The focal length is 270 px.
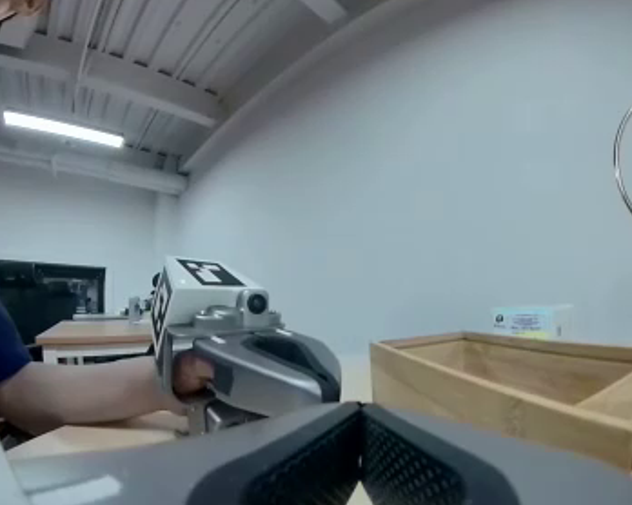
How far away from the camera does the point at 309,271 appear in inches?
61.79

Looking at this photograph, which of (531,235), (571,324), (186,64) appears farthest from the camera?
(186,64)

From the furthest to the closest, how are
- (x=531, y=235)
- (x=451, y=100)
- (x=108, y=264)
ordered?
(x=108, y=264) > (x=451, y=100) > (x=531, y=235)

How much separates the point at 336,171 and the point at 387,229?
0.465m

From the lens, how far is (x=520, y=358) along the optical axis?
8.26 inches

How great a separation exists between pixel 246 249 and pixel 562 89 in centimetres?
203.6

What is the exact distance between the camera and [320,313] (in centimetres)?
149.2

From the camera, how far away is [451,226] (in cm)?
102.0

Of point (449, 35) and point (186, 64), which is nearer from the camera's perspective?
point (449, 35)

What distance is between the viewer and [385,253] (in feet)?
4.030

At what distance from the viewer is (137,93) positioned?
2025 mm

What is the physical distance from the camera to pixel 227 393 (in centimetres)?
14.3

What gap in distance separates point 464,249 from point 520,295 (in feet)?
0.914

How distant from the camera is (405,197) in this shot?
1.173m

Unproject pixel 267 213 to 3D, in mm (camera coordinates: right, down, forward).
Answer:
(-329, -266, 1880)

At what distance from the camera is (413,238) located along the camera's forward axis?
113.7cm

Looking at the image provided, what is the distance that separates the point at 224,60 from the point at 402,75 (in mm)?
1671

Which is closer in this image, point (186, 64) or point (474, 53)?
point (474, 53)

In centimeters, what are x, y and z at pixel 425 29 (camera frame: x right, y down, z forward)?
(51.9, -116.7, 114.3)

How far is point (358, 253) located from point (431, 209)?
41.7 centimetres

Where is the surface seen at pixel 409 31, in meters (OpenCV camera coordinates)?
(0.454, -1.196, 1.209)

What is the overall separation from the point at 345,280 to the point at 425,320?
1.522 feet
